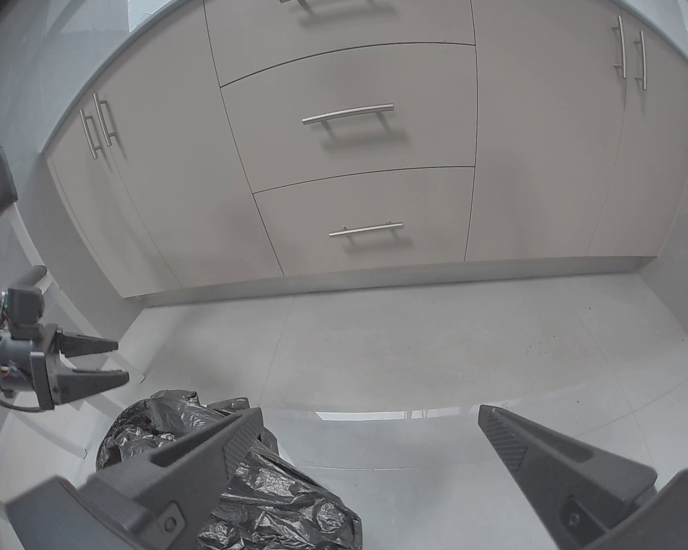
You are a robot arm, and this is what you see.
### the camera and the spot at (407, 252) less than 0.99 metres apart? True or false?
true

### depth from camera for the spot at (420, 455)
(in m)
about 0.295 metres

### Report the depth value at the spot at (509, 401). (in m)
about 0.321 metres

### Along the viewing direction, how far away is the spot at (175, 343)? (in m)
about 0.632 metres

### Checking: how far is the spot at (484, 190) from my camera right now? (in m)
about 0.395 metres

